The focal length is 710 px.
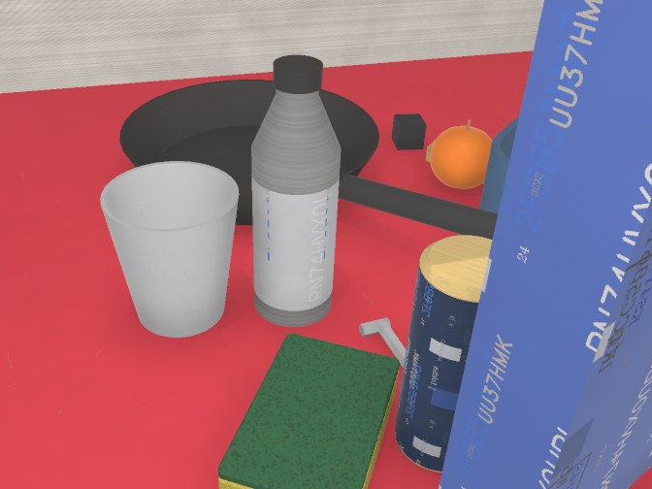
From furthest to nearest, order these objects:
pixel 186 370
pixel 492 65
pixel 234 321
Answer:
1. pixel 492 65
2. pixel 234 321
3. pixel 186 370

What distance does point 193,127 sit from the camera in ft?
2.418

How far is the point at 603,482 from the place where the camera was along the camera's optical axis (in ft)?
1.175

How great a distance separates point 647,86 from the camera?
0.674 feet

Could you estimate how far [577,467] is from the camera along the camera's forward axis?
312mm

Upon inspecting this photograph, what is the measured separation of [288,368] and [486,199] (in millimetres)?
233

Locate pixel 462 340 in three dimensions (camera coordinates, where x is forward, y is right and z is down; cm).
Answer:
(34.7, 6.6, 4.7)

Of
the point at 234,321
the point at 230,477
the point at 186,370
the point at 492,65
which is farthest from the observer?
the point at 492,65

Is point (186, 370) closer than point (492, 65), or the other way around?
point (186, 370)

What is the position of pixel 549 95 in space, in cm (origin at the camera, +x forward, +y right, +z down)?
(23.2, 7.2, -4.8)

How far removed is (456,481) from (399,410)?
0.069 metres

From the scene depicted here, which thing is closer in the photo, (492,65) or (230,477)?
(230,477)

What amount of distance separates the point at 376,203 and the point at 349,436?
0.228 metres

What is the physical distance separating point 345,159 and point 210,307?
27.1 centimetres

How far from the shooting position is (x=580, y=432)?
0.289m

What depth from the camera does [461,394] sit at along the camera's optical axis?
0.321m

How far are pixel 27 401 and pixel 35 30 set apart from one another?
572 millimetres

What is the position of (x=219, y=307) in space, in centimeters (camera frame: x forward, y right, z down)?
(49.8, -7.5, 4.4)

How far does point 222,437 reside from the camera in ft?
1.385

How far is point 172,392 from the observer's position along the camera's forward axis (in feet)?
1.474

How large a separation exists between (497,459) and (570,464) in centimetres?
3.1

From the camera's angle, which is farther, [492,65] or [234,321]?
[492,65]

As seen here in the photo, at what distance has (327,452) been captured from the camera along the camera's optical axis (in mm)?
379
